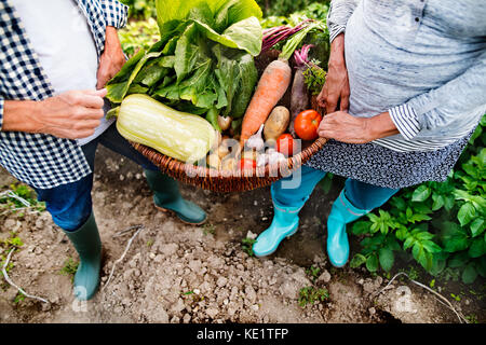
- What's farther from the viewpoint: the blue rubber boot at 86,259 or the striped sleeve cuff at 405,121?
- The blue rubber boot sits farther back.
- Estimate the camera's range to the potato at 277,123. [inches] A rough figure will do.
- Maybe 36 in.
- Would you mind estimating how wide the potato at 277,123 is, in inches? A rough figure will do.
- It measures about 2 in.
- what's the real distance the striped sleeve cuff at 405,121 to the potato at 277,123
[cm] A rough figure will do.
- Close to 30 cm.
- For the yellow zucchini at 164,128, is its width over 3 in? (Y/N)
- Y
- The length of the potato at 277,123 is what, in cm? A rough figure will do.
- About 9 cm.
